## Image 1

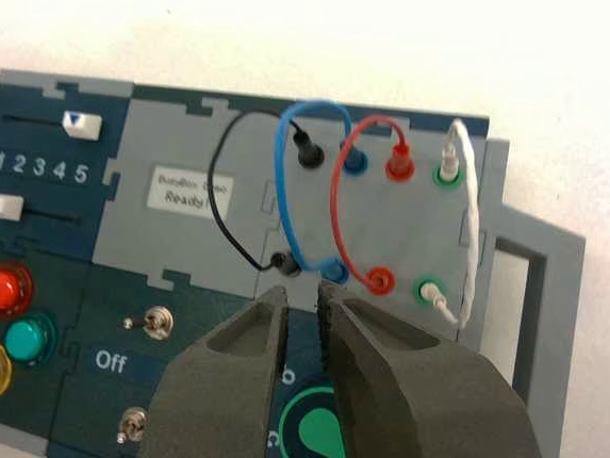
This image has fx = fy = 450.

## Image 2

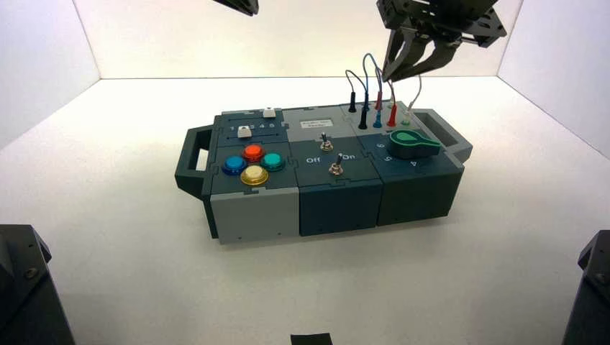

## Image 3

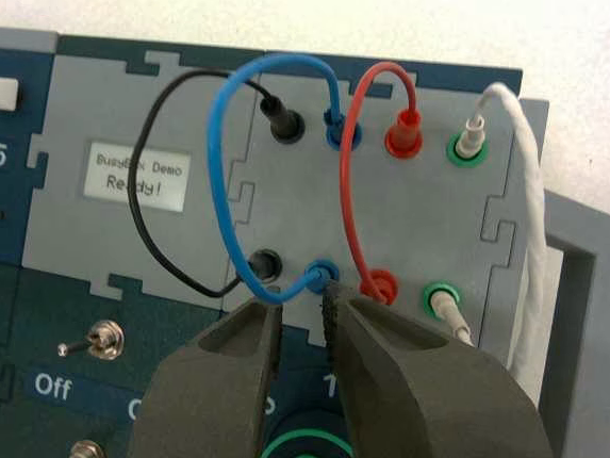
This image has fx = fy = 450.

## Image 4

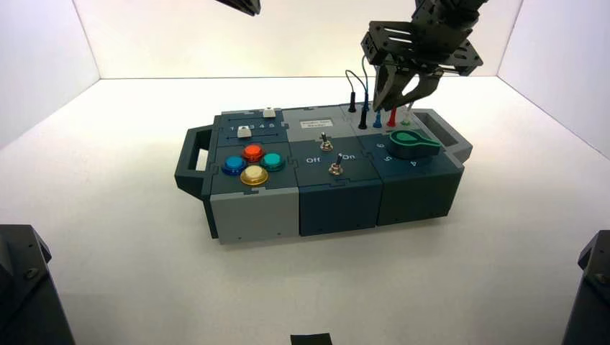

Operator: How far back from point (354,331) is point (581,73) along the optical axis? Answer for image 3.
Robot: 13.8 centimeters
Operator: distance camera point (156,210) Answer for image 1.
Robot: 24.9 centimeters
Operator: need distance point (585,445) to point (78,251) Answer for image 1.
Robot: 31.5 centimeters
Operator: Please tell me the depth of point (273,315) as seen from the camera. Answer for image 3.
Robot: 11.1 centimeters
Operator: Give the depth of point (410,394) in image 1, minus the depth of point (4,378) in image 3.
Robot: -12.4 centimeters
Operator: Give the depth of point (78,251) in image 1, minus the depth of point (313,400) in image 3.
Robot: 7.4 centimeters
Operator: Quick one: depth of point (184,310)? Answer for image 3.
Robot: 18.8 centimeters
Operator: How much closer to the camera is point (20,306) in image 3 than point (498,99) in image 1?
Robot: 10.9 centimeters
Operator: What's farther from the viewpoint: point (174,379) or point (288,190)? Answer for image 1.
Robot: Point (288,190)
